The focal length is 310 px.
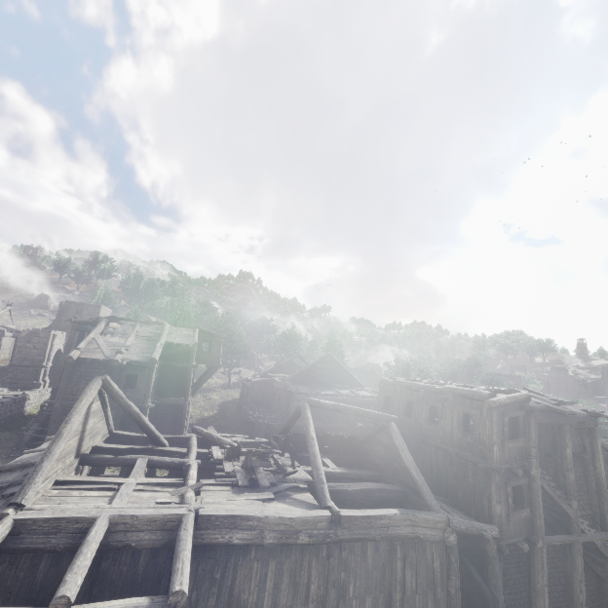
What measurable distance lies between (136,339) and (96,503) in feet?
52.1

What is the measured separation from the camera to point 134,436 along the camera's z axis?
16832mm

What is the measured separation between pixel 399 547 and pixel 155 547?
7960 millimetres

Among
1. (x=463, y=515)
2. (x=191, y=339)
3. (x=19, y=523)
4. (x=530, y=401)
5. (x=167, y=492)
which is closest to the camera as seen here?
(x=19, y=523)

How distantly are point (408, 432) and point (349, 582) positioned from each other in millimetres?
9758

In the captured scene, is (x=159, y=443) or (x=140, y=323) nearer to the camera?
(x=159, y=443)

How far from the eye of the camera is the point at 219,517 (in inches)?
374

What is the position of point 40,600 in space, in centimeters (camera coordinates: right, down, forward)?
(-673, 760, 801)

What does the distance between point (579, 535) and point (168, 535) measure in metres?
17.3

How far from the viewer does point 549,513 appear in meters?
16.1

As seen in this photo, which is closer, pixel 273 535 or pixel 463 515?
pixel 273 535

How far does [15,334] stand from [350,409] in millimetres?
45488

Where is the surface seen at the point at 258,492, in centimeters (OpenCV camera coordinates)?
(-171, 715, 1176)

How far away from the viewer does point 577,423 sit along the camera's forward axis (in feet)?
49.7

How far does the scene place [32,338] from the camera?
1280 inches

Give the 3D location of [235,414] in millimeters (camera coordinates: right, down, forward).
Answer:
(-7459, 12129, 33848)

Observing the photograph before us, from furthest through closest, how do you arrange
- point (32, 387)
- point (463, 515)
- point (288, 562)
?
point (32, 387) → point (463, 515) → point (288, 562)

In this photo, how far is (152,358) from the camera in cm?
2122

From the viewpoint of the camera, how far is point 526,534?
1325cm

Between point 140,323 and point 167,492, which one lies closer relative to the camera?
point 167,492

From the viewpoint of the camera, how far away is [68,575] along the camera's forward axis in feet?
22.7

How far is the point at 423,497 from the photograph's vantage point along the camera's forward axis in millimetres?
12628

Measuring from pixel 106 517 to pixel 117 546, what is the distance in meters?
0.79
